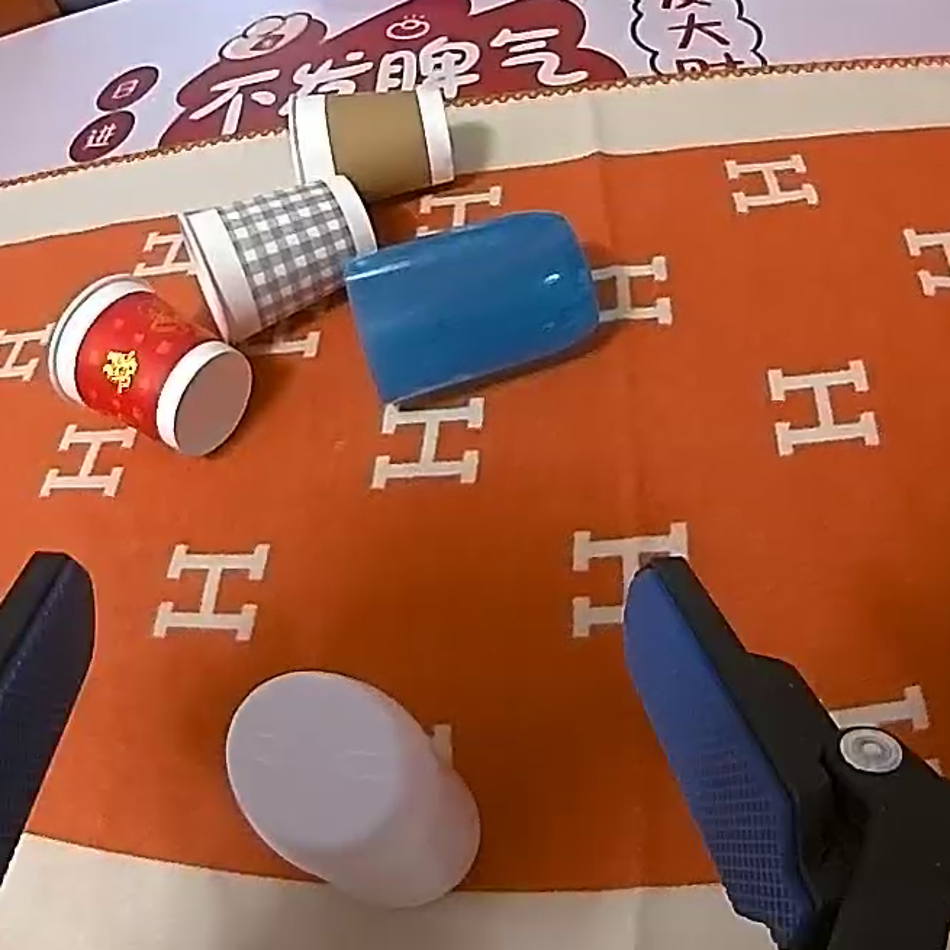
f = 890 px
<question>If the screen darkens row by row starting at the top, which of the white plastic cup @ (338, 783) or the blue plastic cup @ (451, 312) goes dark first?</question>
<answer>the blue plastic cup</answer>
<question>With equal real widths, which would appear wider in the image: the white plastic cup @ (338, 783) or the blue plastic cup @ (451, 312)?</question>
<answer>the white plastic cup</answer>
<question>If the white plastic cup @ (338, 783) and the blue plastic cup @ (451, 312) swapped places, would the white plastic cup @ (338, 783) end up farther from the camera than it is now?</question>
<answer>yes</answer>
